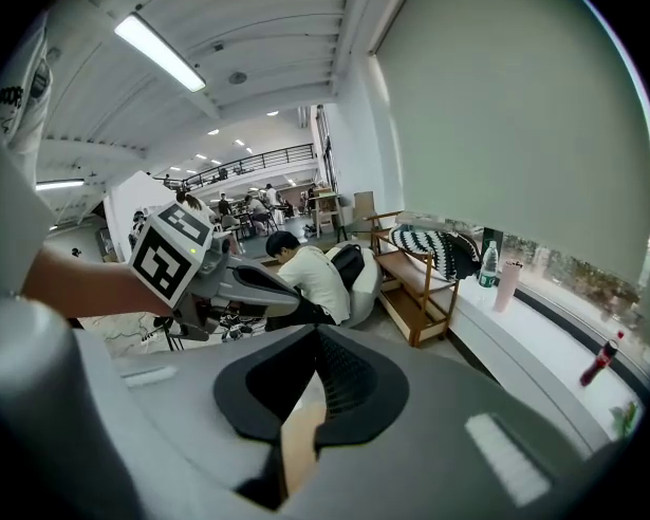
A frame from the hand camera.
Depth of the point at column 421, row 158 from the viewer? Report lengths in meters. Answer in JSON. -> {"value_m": 1.042}
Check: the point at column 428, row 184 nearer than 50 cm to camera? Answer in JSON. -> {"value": false}
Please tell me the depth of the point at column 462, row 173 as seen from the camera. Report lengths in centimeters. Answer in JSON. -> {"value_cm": 73.2}
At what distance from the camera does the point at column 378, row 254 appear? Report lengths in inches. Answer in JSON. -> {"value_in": 54.1}
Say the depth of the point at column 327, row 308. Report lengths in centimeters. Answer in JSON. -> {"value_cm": 100.1}
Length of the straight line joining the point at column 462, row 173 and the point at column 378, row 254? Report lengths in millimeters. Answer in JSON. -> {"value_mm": 881}
